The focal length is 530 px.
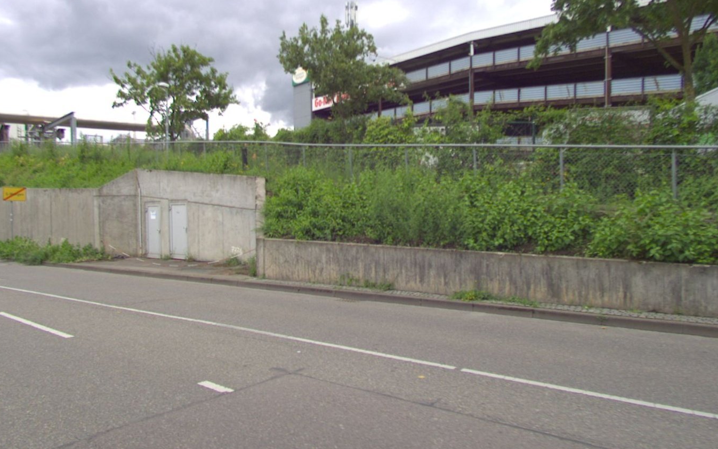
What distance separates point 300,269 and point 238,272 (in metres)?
2.30

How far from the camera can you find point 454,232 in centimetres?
1052

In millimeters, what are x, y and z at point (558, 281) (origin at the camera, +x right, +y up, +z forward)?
(3257, -908, 8926)

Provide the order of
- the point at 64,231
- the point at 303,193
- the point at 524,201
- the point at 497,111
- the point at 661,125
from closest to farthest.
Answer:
the point at 524,201 → the point at 661,125 → the point at 303,193 → the point at 497,111 → the point at 64,231

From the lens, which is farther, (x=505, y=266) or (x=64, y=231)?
(x=64, y=231)

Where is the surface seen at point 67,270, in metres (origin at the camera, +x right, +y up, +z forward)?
(-8.98, -1.38, 15.87)

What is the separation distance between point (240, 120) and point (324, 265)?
661 inches

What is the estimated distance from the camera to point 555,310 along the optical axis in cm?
839

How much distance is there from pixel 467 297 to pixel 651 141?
5.54 m

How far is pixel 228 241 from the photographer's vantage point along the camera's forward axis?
16461mm

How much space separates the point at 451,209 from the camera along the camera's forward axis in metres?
10.6

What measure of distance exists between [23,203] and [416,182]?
20.6 metres

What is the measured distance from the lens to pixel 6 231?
25.4 meters

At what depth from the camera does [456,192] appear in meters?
11.2

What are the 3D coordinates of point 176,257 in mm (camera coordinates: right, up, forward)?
(-6299, -1108, 18005)

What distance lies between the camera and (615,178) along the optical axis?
12225 mm

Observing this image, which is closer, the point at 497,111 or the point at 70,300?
the point at 70,300

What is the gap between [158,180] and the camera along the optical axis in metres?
18.6

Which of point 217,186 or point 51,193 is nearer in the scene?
point 217,186

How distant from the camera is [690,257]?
807 cm

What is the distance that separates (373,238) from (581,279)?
4.38 metres

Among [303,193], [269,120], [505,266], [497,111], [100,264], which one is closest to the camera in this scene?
[505,266]

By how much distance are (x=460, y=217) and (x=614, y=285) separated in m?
2.98
